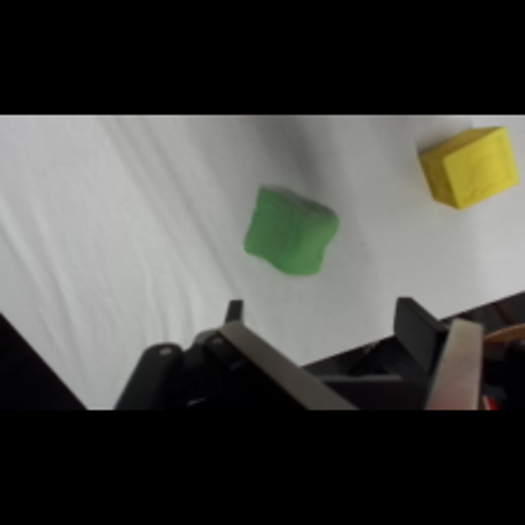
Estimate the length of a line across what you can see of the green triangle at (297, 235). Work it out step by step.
Real size ≈ 8.8 cm
Endpoints: (254, 216), (325, 248)
Apparent size = √((325 - 254)² + (248 - 216)²) = 78 px
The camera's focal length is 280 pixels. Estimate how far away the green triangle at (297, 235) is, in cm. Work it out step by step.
Depth = focal length × real size / apparent size = 280 × 8.8 / 78 = 31.6 cm
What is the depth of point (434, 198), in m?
0.319
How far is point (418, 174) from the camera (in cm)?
31.5
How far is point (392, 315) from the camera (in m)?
0.382
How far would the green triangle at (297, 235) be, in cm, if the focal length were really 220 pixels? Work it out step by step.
Depth = focal length × real size / apparent size = 220 × 8.8 / 78 = 24.8 cm
